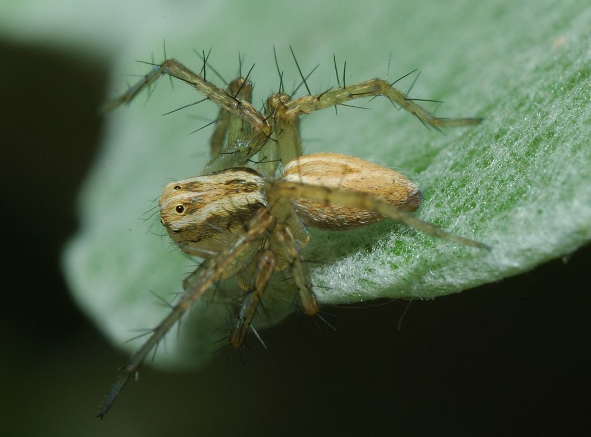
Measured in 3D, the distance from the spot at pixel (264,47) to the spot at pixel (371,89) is one centimetre.
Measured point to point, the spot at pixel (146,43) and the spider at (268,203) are one centimetre apart.
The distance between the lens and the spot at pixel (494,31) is three centimetres.
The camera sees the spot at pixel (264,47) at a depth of three centimetres.
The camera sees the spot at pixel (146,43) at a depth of three centimetres.
